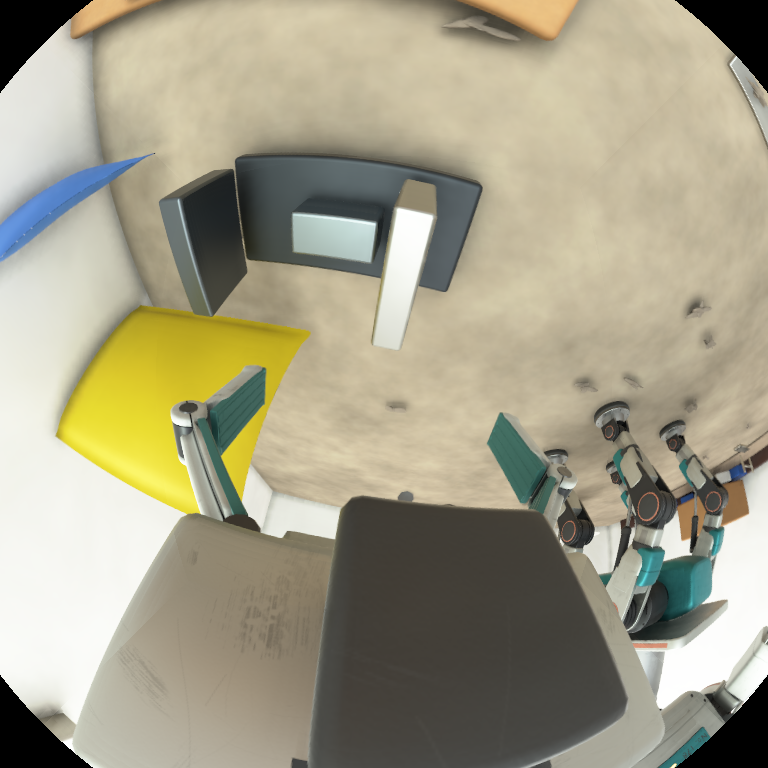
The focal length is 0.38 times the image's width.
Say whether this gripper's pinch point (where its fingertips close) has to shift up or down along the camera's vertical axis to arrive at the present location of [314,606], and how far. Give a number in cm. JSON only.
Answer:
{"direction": "down", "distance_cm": 2.1}

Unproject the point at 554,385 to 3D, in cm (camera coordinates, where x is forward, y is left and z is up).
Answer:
(51.5, -34.2, -0.3)

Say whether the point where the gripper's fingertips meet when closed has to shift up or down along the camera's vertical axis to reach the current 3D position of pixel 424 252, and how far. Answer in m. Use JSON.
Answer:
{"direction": "up", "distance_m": 0.108}

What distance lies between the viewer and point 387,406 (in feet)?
2.090

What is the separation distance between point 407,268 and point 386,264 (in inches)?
0.62

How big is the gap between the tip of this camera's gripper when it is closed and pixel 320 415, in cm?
60.2

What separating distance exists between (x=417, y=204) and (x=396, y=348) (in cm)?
13.6

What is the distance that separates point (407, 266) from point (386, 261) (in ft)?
0.052

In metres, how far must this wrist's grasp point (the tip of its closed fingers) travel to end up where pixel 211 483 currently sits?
0.111

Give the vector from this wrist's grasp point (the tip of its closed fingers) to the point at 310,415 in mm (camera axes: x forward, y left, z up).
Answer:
(583, 196, -70)

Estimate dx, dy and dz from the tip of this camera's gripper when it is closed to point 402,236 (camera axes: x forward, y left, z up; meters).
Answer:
(0.010, -0.013, 0.116)

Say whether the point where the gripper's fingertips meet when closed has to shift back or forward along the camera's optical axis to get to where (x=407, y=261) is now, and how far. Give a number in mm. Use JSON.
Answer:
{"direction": "forward", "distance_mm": 26}

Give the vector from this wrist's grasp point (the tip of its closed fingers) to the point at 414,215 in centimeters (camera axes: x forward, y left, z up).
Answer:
(-0.4, -2.1, 12.5)

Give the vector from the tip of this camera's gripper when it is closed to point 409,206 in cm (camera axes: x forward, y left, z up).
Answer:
(-0.5, -1.7, 13.2)

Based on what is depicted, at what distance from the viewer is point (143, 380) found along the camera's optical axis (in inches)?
12.80

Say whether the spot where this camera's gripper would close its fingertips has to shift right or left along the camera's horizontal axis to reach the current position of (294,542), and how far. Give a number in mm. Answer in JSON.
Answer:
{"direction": "left", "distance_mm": 16}

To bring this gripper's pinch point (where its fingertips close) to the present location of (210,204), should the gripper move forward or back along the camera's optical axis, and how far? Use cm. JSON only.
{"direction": "forward", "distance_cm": 3.0}

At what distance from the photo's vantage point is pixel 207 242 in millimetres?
221

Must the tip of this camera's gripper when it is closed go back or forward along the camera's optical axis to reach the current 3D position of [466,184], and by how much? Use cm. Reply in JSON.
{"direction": "forward", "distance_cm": 6.6}

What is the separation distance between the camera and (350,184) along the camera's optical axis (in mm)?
255
